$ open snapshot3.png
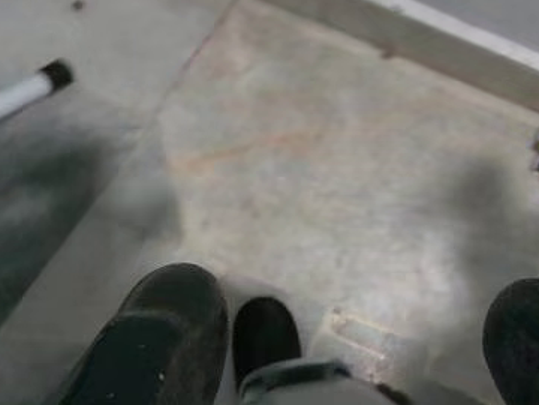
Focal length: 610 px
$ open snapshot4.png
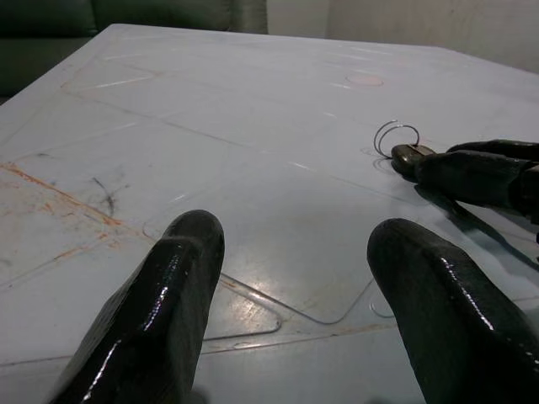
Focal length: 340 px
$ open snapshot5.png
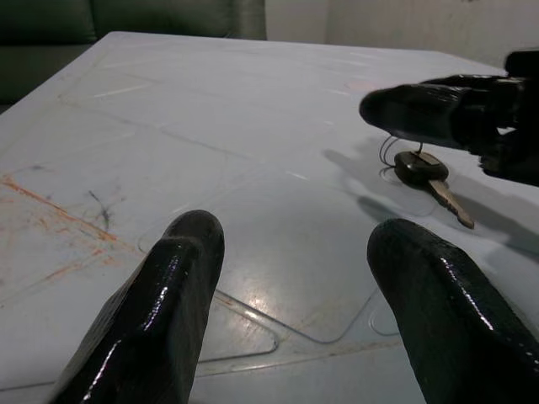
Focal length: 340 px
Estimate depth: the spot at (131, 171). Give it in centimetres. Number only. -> 22.6
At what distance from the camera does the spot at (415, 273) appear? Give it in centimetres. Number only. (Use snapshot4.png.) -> 7.8
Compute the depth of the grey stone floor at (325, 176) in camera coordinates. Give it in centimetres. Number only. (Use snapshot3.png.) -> 67.2
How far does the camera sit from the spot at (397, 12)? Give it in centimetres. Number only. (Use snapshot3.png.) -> 63.4
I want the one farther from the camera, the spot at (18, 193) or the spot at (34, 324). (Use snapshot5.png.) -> spot at (18, 193)
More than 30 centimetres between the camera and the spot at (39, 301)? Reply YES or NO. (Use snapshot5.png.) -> NO
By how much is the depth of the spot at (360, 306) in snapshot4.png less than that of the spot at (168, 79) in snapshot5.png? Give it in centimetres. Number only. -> 29.1
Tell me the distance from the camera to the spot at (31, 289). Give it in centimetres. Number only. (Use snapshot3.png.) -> 65.0
